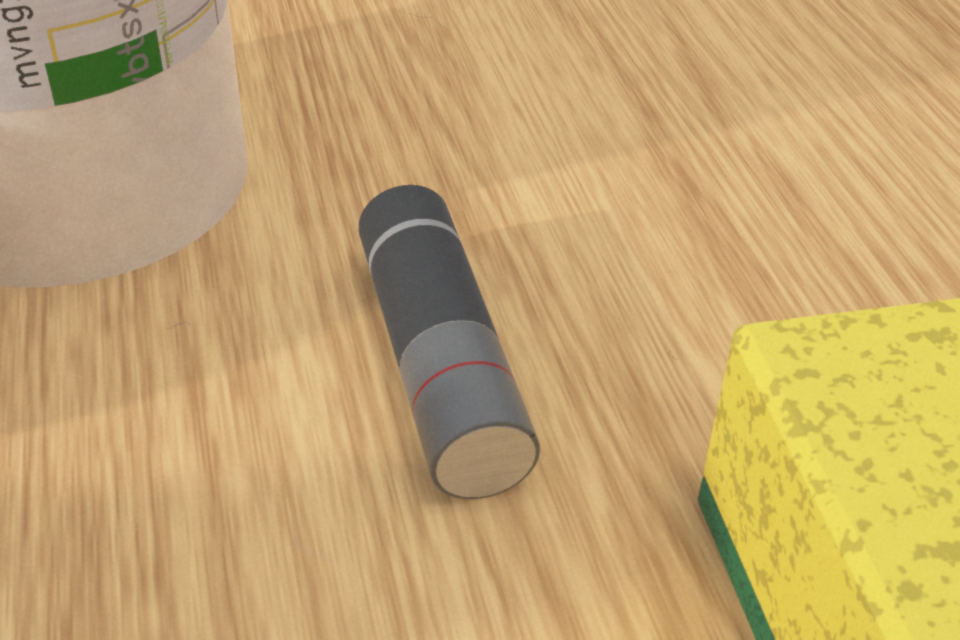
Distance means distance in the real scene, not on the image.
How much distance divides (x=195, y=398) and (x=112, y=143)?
0.163 feet

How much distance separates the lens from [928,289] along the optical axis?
0.813 feet

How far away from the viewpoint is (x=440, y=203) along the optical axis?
239mm

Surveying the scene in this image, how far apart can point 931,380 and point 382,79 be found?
0.559 ft

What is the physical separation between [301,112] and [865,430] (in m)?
0.169

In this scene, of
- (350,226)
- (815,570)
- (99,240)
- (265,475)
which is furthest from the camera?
(350,226)

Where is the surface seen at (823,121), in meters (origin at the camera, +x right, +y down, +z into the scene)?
(0.081, -0.047, 0.293)

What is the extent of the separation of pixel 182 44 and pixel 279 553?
96 millimetres

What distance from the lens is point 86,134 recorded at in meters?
0.223

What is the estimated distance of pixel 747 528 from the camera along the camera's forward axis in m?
0.183

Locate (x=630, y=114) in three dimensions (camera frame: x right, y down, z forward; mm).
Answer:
(36, -49, 293)

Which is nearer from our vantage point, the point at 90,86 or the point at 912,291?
the point at 90,86

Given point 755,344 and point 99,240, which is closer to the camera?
point 755,344

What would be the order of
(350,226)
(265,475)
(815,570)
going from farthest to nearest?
1. (350,226)
2. (265,475)
3. (815,570)

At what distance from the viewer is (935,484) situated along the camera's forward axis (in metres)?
0.157

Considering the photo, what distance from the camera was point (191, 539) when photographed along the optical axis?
0.198m

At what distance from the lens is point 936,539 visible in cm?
15.1

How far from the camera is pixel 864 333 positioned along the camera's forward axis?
0.178 m

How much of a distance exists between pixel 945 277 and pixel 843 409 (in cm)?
9.7

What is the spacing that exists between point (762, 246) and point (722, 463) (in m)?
0.079

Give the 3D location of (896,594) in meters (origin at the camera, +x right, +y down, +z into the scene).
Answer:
(0.049, 0.032, 0.145)

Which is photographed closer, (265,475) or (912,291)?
(265,475)

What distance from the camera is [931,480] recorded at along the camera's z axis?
0.518 ft
